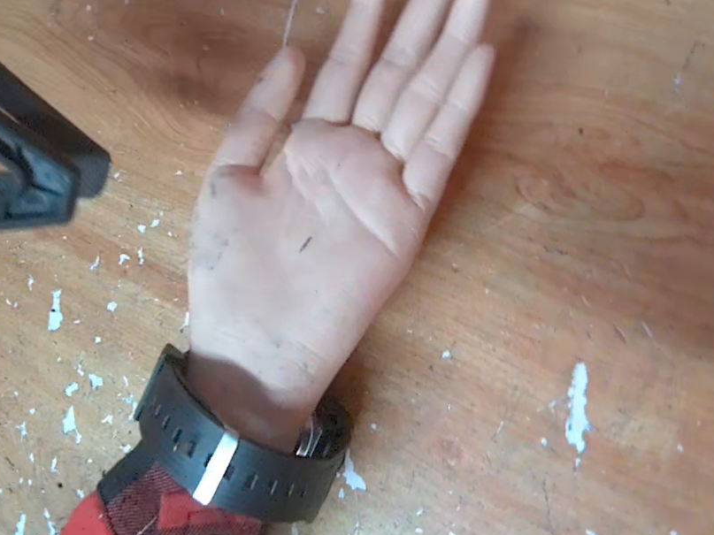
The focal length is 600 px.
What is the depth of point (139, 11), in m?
0.322
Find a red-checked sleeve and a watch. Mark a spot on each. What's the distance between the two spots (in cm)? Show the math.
Red-checked sleeve: at (157, 531), depth ≈ 19.3 cm
Watch: at (240, 477), depth ≈ 18.8 cm
Difference across the image ≈ 3.3 cm
Depth difference = 19.3 − 18.8 = 0.5 cm
Distance = √(difference across the image² + depth difference²) = √(3.3² + 0.5²) = 3.3 cm
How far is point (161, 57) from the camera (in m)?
0.311
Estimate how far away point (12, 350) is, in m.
0.318
